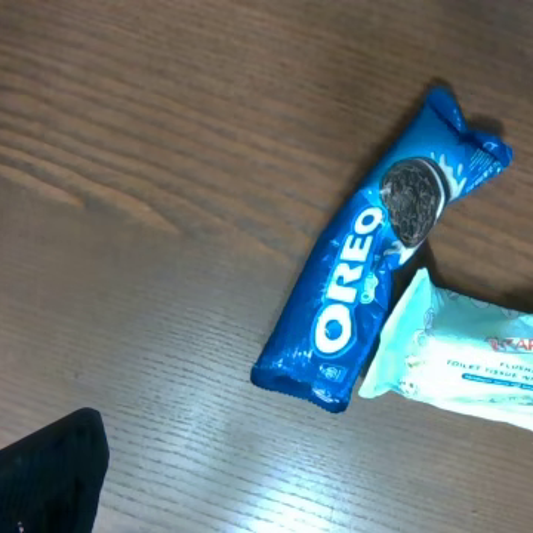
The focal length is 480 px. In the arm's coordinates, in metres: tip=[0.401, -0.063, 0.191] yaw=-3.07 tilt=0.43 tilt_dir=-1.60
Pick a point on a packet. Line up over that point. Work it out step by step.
Packet: pixel (474, 357)
Where the gripper would land: (317, 318)
Error right in the image ≈ 0.086 m
Error up in the image ≈ -0.019 m
Image right, in the arm's axes = (cos(yaw), sin(yaw)) = (cos(-3.07), sin(-3.07)) = (-0.997, -0.072)
Image up, in the arm's axes = (-sin(yaw), cos(yaw)) = (0.072, -0.997)
Move = error right · image right + error up · image up = 0.086 · (-0.997, -0.072) + (-0.019) · (0.072, -0.997) = (-0.087, 0.013) m
Goal = tip + move = (0.401, -0.063) + (-0.087, 0.013) = (0.314, -0.050) m
Length of the move = √((-0.087)² + 0.013²) = 0.088 m
Lined up to begin with (within 0.02 m)? 0.088 ≥ 0.02, so no
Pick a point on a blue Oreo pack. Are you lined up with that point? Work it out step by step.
Blue Oreo pack: pixel (444, 157)
Where the gripper would land: (317, 318)
Error right in the image ≈ 0.069 m
Error up in the image ≈ 0.089 m
Image right, in the arm's axes = (cos(yaw), sin(yaw)) = (cos(-3.07), sin(-3.07)) = (-0.997, -0.072)
Image up, in the arm's axes = (-sin(yaw), cos(yaw)) = (0.072, -0.997)
Move = error right · image right + error up · image up = 0.069 · (-0.997, -0.072) + 0.089 · (0.072, -0.997) = (-0.062, -0.094) m
Goal = tip + move = (0.401, -0.063) + (-0.062, -0.094) = (0.339, -0.157) m
Length of the move = √((-0.062)² + (-0.094)²) = 0.113 m
Lined up (within 0.02 m)? 0.113 ≥ 0.02, so no
